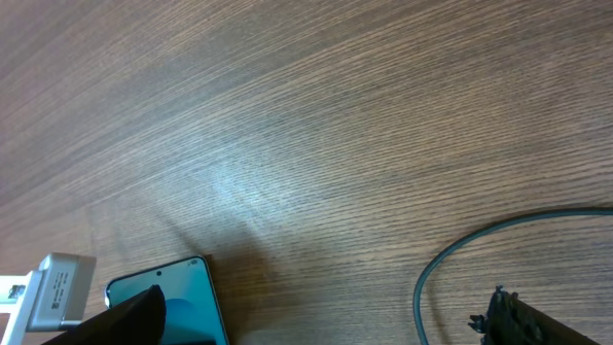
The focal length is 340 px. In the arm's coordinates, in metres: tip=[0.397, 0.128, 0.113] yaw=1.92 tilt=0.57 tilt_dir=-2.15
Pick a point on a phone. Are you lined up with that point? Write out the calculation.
Phone: pixel (181, 277)
Spot straight below the gripper: (397, 244)
Gap right in the picture: about -0.155 m
Gap up in the picture: about -0.031 m
Picture right, in the arm's axes = (cos(yaw), sin(yaw)) = (cos(1.92), sin(1.92)) = (-0.342, 0.940)
Picture up, in the arm's axes = (-sin(yaw), cos(yaw)) = (-0.940, -0.342)
Move = gap right * picture right + gap up * picture up = -0.155 * (-0.342, 0.940) + (-0.031) * (-0.940, -0.342) = (0.082, -0.135) m
New position = tip + move = (0.397, 0.128) + (0.082, -0.135) = (0.479, -0.007) m
Distance to move = sqrt(0.082^2 + (-0.135)^2) = 0.158 m
Lined up (within 0.02 m)? 0.158 >= 0.02, so no
